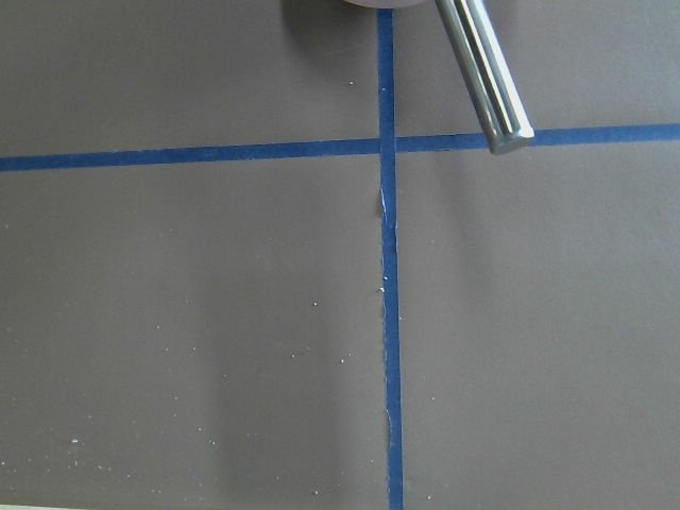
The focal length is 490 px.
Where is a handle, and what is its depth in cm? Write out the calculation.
Pixel: (485, 74)
Edge pixels: (465, 79), (505, 63)
Size in pixels = √((505 - 465)² + (79 - 63)²) = 43 px
Real size ≈ 1.7 cm
Depth = focal length · real size / size in pixels = 490 · 1.7 / 43 = 19.4 cm
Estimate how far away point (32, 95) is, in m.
0.344
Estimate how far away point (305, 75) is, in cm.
32.5
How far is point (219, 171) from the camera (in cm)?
33.4
